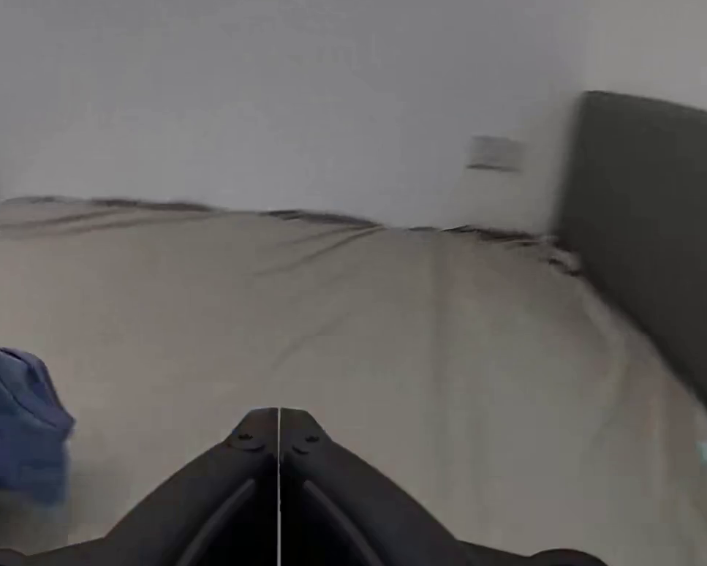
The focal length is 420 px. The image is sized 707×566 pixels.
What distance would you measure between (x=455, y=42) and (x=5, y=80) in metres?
1.501

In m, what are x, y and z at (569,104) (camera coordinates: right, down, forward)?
(0.715, -0.541, 1.152)

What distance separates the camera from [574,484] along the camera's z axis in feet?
1.604

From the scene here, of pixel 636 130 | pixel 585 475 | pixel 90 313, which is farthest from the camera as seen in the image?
pixel 636 130

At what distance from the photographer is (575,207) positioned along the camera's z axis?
1.168 meters

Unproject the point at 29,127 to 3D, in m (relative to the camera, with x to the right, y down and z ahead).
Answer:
(-1.097, -0.524, 1.055)

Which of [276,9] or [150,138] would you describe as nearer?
[276,9]

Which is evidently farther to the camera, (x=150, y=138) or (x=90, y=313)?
(x=150, y=138)

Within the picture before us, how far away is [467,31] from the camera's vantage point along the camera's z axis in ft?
3.412

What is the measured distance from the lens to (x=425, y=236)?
124.6cm

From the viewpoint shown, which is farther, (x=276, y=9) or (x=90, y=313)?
(x=276, y=9)

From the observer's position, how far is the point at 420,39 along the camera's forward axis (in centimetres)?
104.6

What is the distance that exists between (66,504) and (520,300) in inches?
37.05

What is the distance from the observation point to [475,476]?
0.499 m

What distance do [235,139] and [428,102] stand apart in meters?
0.587

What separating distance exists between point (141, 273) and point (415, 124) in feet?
2.827

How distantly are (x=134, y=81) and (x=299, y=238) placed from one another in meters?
0.707

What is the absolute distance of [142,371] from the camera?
0.582 meters

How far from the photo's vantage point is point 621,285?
0.939 m

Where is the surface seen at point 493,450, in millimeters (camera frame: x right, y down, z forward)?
(200, 232, 541)

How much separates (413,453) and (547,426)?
0.743 feet

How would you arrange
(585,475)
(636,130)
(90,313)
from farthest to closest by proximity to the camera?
1. (636,130)
2. (90,313)
3. (585,475)

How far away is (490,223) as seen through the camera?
1333 millimetres
